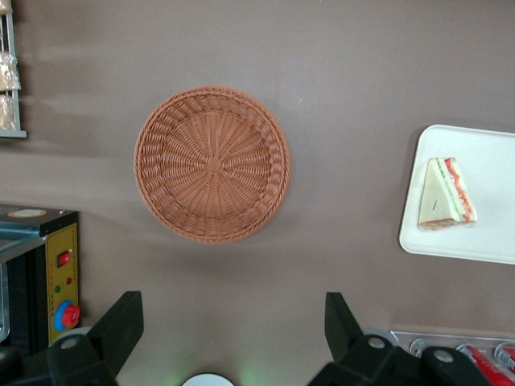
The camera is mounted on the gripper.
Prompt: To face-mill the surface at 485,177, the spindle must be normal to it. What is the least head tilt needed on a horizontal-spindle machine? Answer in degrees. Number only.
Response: 89

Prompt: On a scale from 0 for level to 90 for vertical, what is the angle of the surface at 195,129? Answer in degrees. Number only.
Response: 2

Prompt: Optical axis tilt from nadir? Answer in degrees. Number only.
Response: 9

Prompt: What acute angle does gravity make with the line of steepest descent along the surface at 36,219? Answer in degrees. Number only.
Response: 1

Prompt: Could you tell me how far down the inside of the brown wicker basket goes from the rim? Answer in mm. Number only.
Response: 47

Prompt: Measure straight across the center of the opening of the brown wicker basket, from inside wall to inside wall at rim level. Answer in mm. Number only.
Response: 276

